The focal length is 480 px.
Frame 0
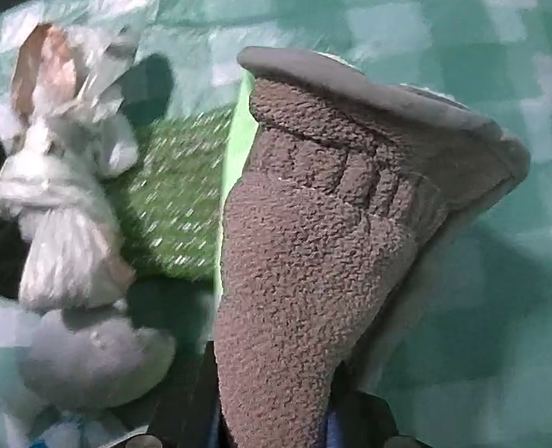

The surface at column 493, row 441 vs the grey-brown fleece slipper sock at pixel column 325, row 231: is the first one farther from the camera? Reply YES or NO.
YES.

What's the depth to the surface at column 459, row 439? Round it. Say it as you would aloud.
Eighteen centimetres.

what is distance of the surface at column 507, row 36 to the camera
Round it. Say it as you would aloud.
Twenty centimetres.

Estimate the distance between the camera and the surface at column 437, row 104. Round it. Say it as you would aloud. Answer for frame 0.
Nine centimetres.

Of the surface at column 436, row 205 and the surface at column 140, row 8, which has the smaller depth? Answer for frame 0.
The surface at column 436, row 205.

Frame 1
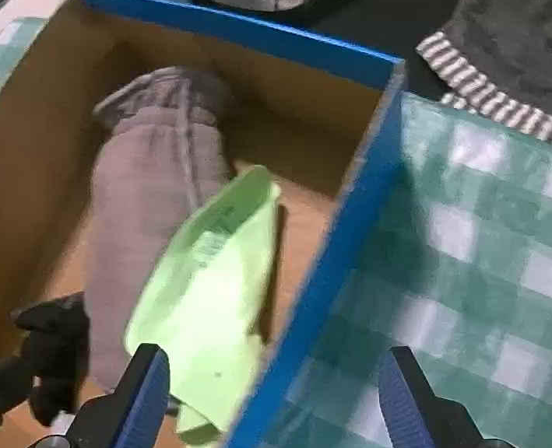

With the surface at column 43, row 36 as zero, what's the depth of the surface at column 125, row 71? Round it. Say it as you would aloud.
Eight centimetres.

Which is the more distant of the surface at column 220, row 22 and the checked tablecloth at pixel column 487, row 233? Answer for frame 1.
The checked tablecloth at pixel column 487, row 233.

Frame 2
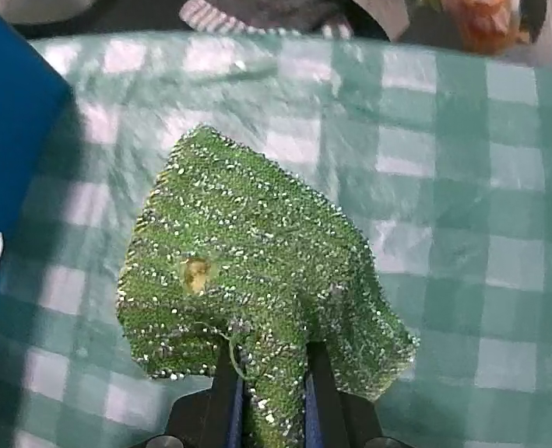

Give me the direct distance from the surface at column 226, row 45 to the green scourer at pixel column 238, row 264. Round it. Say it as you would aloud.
Twenty-five centimetres.

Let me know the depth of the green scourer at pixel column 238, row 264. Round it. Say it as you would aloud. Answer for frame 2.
Twelve centimetres.

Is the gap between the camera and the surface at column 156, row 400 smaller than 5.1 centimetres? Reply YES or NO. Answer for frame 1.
NO.

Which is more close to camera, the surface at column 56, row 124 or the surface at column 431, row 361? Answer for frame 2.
The surface at column 431, row 361.

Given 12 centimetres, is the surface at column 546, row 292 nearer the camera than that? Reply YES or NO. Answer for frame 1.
NO.

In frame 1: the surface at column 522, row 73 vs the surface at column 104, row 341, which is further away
The surface at column 522, row 73.

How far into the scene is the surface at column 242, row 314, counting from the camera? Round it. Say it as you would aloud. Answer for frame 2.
Twelve centimetres.

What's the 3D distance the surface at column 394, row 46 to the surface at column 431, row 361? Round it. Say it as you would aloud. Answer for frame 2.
Twenty-one centimetres.

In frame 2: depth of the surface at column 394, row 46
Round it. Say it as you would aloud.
Thirty-one centimetres.

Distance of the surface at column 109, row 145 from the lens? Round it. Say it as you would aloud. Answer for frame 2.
Thirty-two centimetres.

